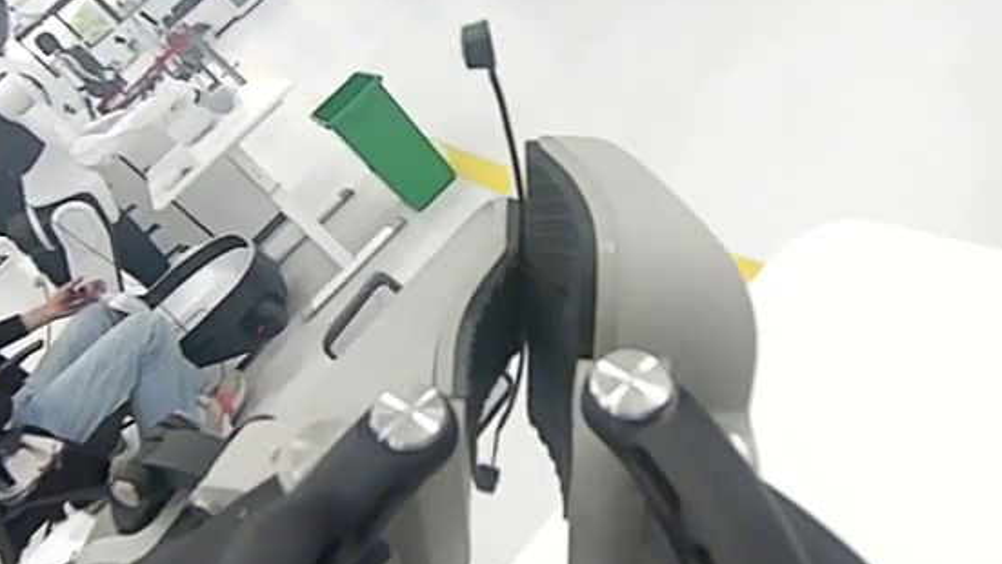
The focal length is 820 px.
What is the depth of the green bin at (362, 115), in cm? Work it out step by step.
Actual span ≈ 49.9 cm
Edge pixels: (337, 88), (441, 192)
Span in the image = √((441 − 337)² + (192 − 88)²) = 147 px
Depth = focal length × actual span / span in the image = 820 × 49.9 / 147 = 278.4 cm
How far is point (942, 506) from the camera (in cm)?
36.9
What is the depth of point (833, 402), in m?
0.445
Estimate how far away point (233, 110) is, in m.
2.888
